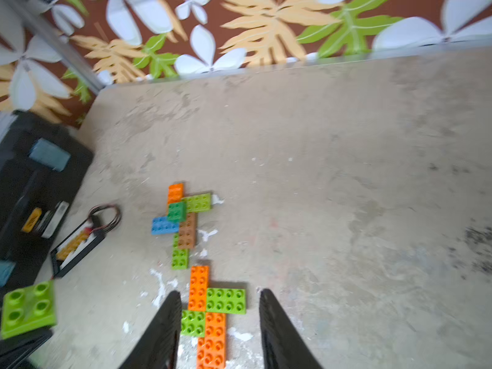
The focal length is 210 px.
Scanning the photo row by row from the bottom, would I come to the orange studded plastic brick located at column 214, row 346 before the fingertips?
Yes.

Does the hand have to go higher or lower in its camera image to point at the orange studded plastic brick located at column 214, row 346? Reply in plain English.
In the picture, down.

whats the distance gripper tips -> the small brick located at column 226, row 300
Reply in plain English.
The fingertips are 0.26 metres from the small brick located at column 226, row 300.

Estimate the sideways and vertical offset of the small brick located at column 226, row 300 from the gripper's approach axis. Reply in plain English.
The in-plane displacement from the gripper axis to the small brick located at column 226, row 300 amounts to 0.01 metres right and 0.21 metres down.

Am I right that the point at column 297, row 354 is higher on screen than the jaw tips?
No.

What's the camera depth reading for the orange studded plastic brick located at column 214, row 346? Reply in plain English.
About 0.31 metres.

